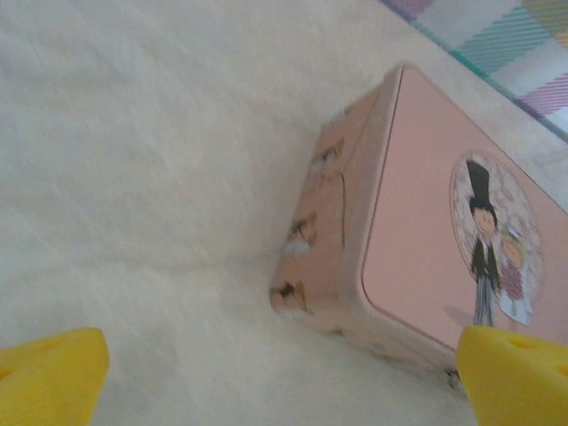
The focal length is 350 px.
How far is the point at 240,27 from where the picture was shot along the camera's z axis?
11.03 inches

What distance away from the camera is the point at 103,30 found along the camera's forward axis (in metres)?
0.218

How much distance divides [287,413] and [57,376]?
177 mm

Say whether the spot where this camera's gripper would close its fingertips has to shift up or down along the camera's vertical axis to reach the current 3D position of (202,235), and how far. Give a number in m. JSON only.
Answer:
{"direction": "up", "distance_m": 0.022}

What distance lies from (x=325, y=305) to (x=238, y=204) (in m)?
0.092

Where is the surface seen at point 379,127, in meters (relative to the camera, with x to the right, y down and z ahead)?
(0.062, -0.054, 0.214)

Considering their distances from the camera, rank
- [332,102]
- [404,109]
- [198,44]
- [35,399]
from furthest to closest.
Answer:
1. [332,102]
2. [198,44]
3. [404,109]
4. [35,399]

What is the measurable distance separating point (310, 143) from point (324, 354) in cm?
16.3

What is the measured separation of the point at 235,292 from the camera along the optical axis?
21.9 cm

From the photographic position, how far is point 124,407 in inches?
6.78

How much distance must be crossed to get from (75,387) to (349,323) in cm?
14.1

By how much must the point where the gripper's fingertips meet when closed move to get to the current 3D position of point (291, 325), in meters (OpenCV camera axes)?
(0.008, 0.040, 0.142)

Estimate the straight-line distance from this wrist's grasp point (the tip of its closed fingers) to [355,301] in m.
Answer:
0.080

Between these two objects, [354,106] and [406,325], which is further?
[354,106]

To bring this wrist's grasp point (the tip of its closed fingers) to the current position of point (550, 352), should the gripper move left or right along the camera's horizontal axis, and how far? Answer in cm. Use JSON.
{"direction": "right", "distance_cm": 5.7}

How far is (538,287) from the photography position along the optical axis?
251 millimetres

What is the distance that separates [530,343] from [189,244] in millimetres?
174

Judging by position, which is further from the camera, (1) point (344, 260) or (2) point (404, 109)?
(2) point (404, 109)

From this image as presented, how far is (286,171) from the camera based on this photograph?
10.48 inches

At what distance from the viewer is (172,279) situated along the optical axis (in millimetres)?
201

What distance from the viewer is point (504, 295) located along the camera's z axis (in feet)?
0.736

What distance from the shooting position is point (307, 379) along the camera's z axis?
23.0 centimetres

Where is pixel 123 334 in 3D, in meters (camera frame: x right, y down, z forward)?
(-0.081, 0.063, 0.181)

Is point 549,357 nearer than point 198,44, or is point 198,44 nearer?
point 549,357

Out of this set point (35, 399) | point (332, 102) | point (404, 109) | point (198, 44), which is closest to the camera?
point (35, 399)

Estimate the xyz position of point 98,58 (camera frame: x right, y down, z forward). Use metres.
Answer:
(-0.111, -0.096, 0.211)

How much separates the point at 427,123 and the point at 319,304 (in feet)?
0.457
